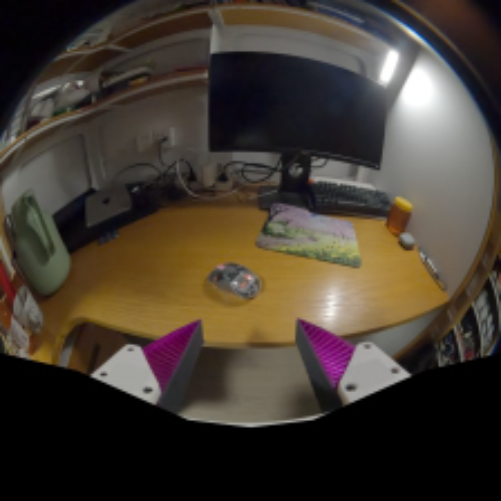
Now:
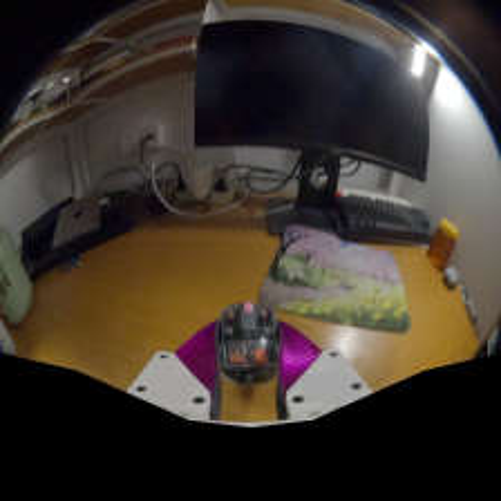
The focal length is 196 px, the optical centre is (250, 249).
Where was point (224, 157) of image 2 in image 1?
[225, 157]
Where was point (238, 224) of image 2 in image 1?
[238, 204]
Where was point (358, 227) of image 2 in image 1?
[324, 203]
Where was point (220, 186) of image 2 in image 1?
[222, 178]
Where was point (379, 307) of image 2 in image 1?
[335, 251]
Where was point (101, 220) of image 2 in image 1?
[133, 203]
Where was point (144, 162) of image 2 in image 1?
[161, 159]
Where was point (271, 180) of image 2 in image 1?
[260, 172]
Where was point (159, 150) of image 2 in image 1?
[171, 150]
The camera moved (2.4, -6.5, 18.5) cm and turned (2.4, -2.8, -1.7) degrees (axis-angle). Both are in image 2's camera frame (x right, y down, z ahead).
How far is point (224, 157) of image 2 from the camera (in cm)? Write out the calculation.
In image 1: (225, 157)
Lens distortion: too large to triangulate
Depth: about 53.8 cm
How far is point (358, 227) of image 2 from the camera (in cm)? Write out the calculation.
In image 1: (324, 203)
Lens distortion: too large to triangulate
Depth: about 38.0 cm
